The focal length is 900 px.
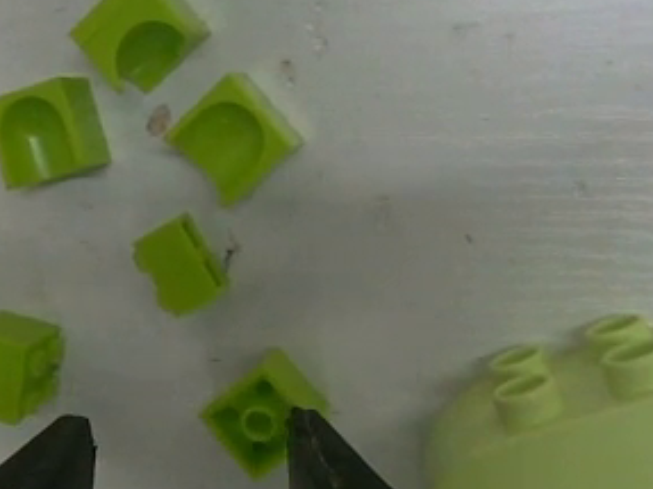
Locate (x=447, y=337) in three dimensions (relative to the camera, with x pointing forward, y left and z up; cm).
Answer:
(16.0, -2.1, -1.6)

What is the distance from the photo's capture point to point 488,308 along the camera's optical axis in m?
0.158

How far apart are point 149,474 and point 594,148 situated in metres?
0.100

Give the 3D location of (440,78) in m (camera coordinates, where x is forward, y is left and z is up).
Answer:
(0.153, -0.018, 0.027)

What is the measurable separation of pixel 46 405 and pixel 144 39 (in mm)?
74

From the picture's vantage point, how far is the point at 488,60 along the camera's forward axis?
0.152m

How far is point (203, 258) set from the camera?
15.7cm

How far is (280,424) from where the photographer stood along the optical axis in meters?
0.156

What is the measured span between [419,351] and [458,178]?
31 millimetres

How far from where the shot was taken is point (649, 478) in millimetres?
127

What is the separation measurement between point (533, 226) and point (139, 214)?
69mm

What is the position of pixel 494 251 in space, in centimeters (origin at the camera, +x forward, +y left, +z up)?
(15.6, -2.8, -0.1)

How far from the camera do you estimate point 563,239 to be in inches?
6.09

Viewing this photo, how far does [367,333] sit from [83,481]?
0.186ft

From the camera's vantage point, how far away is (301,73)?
0.156 metres

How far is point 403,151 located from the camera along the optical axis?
0.510ft

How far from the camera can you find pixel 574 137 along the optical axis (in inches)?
5.98
